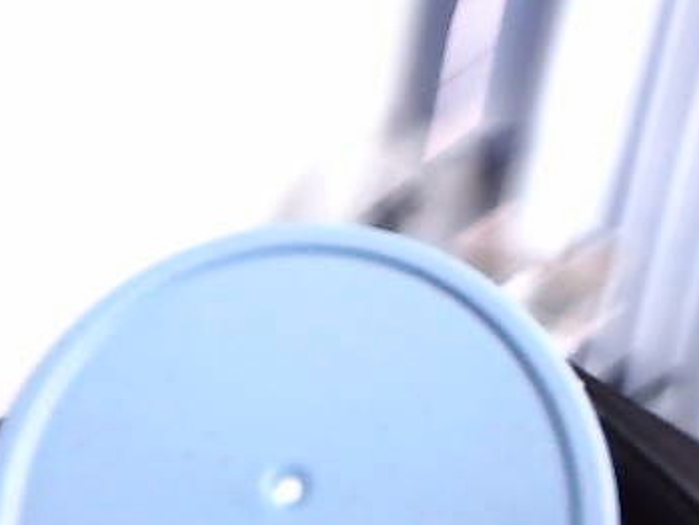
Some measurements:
<question>If I'm looking through this camera, how far away is point 181,401 in centimetres? Leave out the unit.</question>
<answer>9.8</answer>
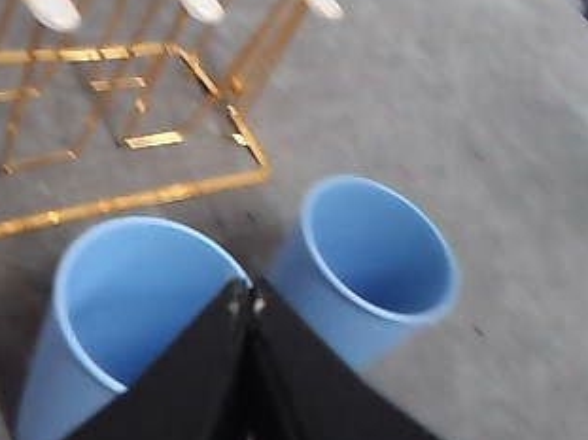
<question>If I'm looking through this camera, how far away is the cup rack located at 103,42 in centimetres? Leave out the unit.</question>
<answer>57.2</answer>
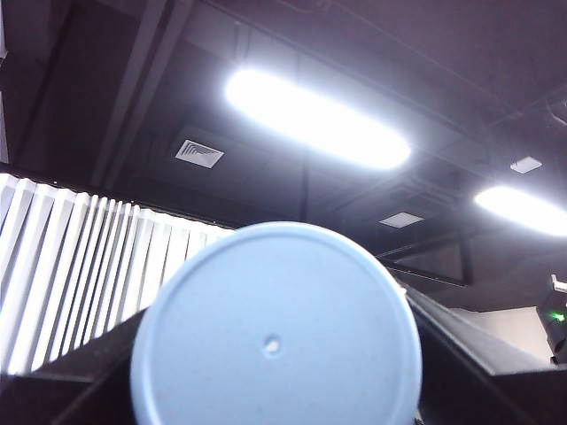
<question>If I'm looking through this camera, how far away is point 159,304 in centimetres? Leave out the unit.</question>
<answer>9.9</answer>
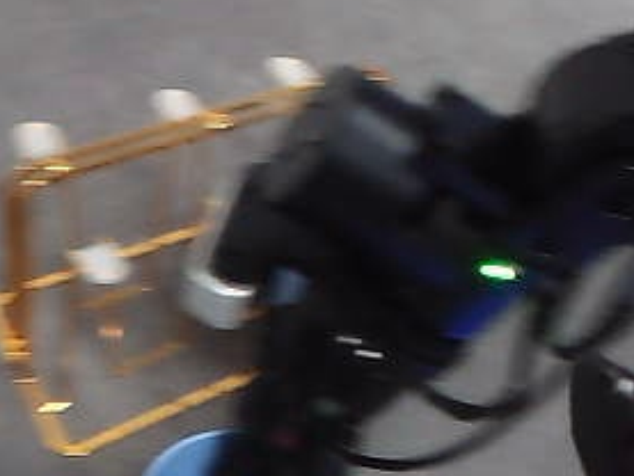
<question>If I'm looking through this camera, how far away is the gold rack located at 21,255 in centimetres? Leave out the unit.</question>
<answer>54.3</answer>
